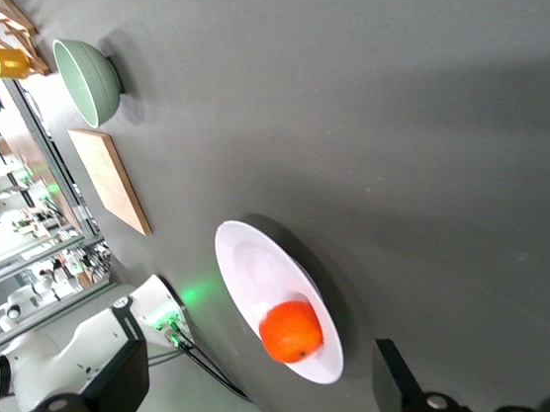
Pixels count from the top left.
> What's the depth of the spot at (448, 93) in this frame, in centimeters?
21.2 cm
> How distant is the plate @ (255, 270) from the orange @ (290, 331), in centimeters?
11.9 cm
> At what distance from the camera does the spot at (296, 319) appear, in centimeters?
39.3 cm
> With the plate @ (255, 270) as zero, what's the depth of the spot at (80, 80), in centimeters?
13.9 cm
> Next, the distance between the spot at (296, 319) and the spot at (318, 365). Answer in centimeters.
7.7 cm
